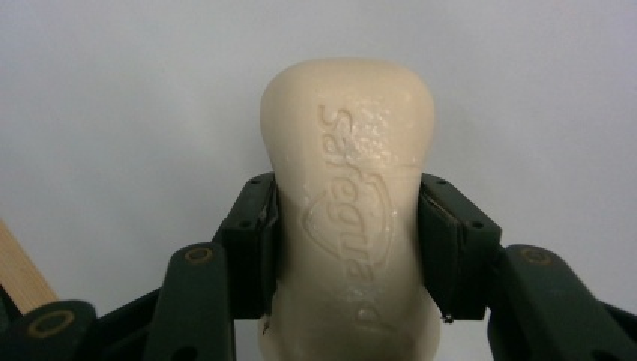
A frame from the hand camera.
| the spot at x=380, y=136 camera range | 7.1 cm |
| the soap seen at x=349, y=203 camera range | 7.0 cm |
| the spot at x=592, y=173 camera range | 16.2 cm |
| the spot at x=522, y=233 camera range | 15.9 cm |
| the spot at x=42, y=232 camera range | 15.2 cm |
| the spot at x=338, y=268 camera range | 7.0 cm |
